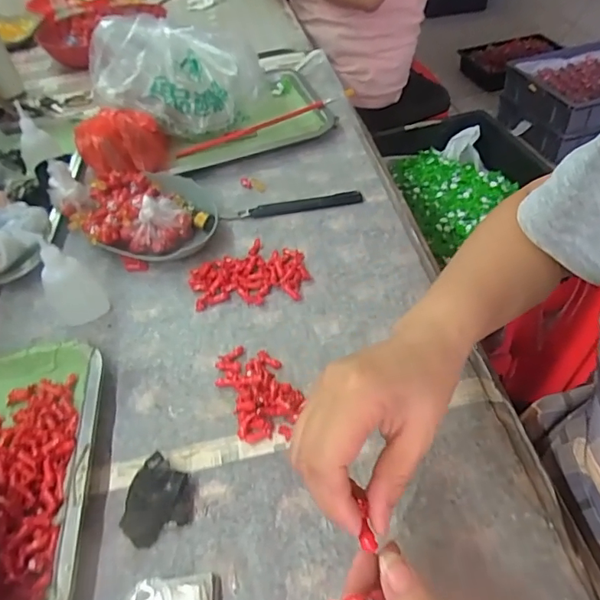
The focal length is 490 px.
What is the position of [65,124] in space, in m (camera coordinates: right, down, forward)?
(-0.337, -0.252, 0.709)

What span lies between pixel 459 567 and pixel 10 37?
124.8 centimetres

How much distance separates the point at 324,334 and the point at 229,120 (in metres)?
0.358

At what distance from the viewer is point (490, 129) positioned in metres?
0.958

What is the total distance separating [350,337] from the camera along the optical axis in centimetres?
41.7

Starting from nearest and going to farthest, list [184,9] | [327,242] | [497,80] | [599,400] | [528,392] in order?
[599,400] → [327,242] → [528,392] → [184,9] → [497,80]

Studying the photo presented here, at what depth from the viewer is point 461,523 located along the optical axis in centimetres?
30.7

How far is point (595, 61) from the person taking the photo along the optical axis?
1.748 meters

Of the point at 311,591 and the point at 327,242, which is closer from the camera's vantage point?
the point at 311,591

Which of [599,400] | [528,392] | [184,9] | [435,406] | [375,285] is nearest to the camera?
[435,406]

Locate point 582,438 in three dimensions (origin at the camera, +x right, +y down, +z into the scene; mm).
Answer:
(222, 109, 376)

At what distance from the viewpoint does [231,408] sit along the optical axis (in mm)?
387

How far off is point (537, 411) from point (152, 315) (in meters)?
0.366

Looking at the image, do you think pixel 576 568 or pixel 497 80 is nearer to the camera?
pixel 576 568

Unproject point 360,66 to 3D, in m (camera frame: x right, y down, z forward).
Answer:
(0.133, -0.507, 1.062)

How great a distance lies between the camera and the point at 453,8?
228.3cm

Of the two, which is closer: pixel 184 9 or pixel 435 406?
pixel 435 406

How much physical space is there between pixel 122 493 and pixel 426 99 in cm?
111.5

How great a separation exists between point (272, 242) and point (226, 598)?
32.2 centimetres

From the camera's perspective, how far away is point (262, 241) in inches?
20.43

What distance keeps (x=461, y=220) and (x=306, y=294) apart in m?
0.484

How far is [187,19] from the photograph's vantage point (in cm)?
104.0

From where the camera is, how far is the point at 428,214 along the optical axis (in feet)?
2.816
